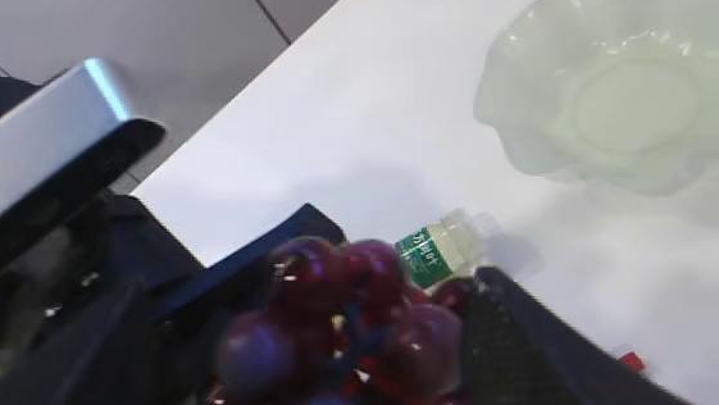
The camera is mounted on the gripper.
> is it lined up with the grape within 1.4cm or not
no
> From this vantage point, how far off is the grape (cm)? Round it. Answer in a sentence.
From the viewpoint of this photo, the grape is 14cm away.
